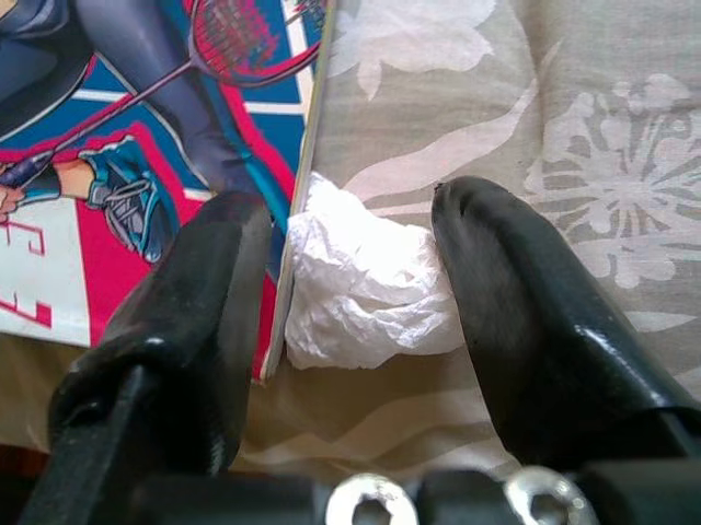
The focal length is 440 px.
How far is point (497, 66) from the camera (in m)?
0.124
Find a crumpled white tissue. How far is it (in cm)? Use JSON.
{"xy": [368, 279], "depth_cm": 10.4}
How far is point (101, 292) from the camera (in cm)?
12.9
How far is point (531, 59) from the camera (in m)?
0.122
